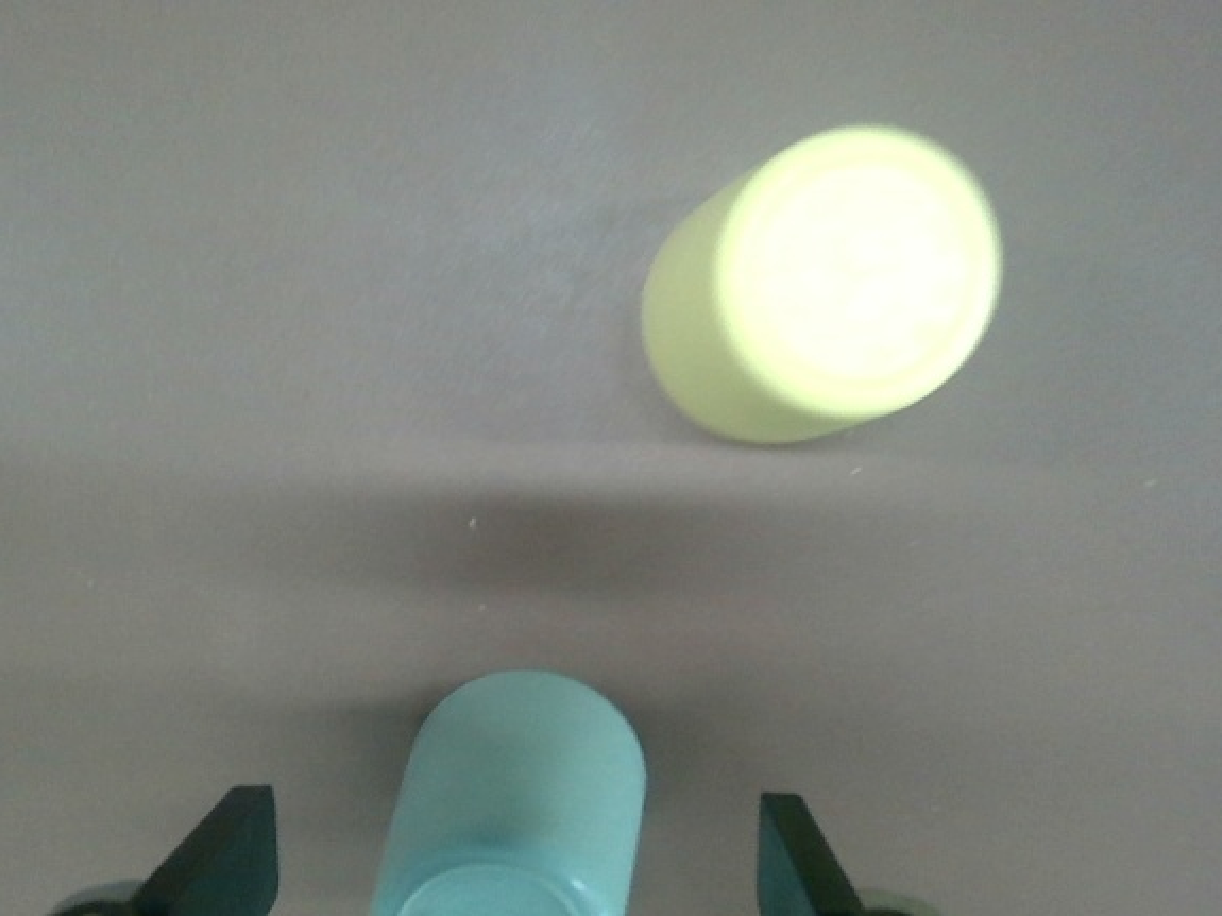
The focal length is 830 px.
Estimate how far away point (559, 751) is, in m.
0.21
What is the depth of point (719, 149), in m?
0.23
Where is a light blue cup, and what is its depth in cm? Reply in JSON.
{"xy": [515, 829], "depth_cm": 17.8}
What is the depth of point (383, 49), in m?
0.23
